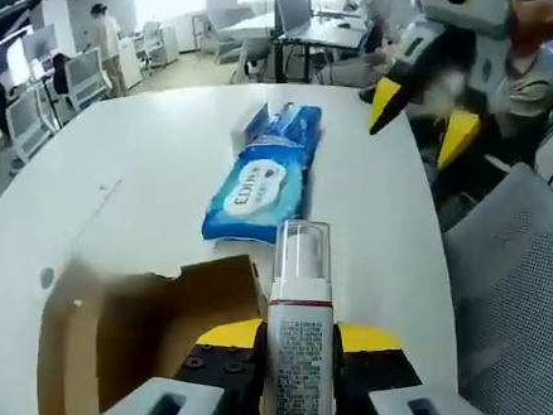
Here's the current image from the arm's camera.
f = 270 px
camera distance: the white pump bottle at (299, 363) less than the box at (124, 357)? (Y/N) Y
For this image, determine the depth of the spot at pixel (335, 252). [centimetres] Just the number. 31.9
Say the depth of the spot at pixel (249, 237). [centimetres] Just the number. 30.5
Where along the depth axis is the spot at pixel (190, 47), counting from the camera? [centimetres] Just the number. 365.1
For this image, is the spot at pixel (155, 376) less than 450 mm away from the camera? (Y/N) Y
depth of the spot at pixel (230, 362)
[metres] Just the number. 0.075
